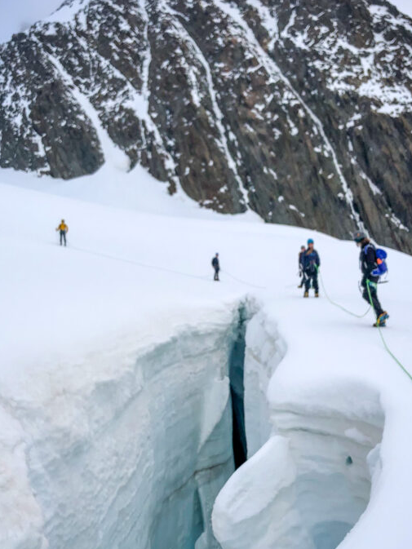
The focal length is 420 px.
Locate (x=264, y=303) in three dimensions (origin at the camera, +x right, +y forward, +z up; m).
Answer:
(1.29, 9.22, -0.69)

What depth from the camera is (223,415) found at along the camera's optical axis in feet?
25.4

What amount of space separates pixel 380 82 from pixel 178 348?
47020 millimetres

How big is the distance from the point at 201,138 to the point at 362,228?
17897 millimetres

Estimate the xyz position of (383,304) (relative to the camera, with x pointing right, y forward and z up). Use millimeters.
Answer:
(3825, 9117, -697)

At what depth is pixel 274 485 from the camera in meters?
3.27

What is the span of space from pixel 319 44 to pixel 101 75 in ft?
78.4

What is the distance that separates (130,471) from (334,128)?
44.2 metres

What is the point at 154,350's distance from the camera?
532 centimetres

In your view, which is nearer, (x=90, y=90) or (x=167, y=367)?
(x=167, y=367)

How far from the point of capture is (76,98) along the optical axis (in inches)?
1872

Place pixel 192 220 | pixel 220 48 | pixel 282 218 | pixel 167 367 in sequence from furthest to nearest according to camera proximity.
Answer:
pixel 220 48, pixel 282 218, pixel 192 220, pixel 167 367

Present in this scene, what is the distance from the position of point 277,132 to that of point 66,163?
21855mm

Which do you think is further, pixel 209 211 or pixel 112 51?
pixel 112 51

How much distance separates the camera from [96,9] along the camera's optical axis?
5495 centimetres

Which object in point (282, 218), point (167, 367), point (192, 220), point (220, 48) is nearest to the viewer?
point (167, 367)

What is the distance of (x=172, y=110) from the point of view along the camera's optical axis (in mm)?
44626

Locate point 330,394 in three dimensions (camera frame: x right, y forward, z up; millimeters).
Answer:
(1103, 3634, -1076)

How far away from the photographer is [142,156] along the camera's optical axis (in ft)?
144

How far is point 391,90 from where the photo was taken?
43.9m

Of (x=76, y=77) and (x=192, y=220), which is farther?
(x=76, y=77)

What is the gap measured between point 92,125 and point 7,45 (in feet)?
74.1

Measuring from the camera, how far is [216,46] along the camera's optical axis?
47772mm
